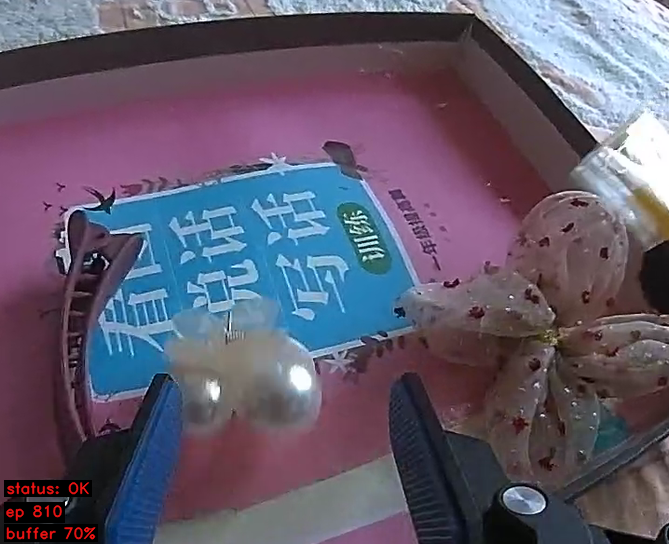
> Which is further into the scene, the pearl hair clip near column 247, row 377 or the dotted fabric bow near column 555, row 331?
dotted fabric bow
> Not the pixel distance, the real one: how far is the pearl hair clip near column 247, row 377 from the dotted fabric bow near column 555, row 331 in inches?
4.1
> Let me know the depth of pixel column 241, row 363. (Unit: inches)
6.0
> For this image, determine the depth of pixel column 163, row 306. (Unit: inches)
7.3
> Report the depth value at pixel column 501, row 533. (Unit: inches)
2.8
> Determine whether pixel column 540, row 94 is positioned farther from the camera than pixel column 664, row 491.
Yes
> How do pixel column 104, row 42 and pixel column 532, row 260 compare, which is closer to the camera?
pixel column 532, row 260
